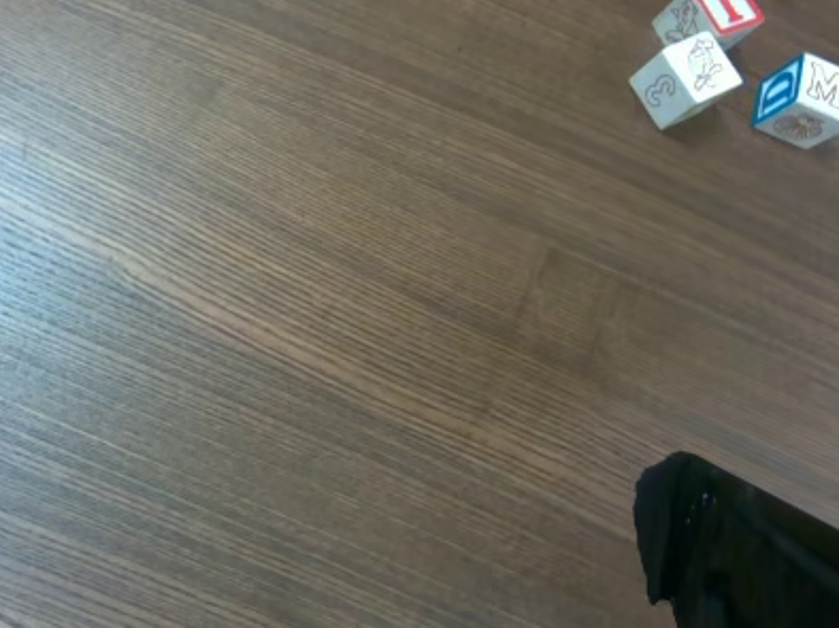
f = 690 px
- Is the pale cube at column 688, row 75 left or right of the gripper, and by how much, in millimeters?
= right by 166
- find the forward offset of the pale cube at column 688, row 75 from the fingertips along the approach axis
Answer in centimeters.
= 24.5
